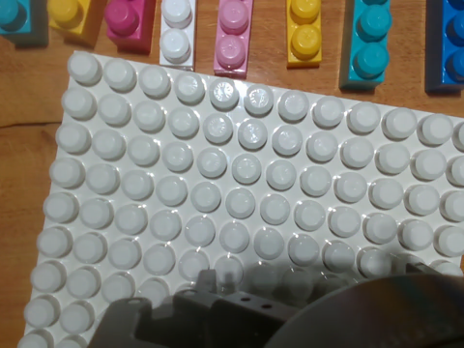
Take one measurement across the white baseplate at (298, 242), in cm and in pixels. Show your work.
Real size ≈ 37.0 cm
Edge pixels: (47, 199), (460, 271)
Size in the image = √((460 − 47)² + (271 − 199)²) = 419 px
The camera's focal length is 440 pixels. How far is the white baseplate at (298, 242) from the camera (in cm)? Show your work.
Distance from the camera = focal length × real size ÷ size in the image = 440 × 37.0 ÷ 419 = 38.9 cm
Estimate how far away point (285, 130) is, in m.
0.394
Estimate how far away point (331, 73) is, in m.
0.425
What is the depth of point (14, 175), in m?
0.426
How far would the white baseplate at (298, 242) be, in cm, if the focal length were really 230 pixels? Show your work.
Distance from the camera = focal length × real size ÷ size in the image = 230 × 37.0 ÷ 419 = 20.3 cm
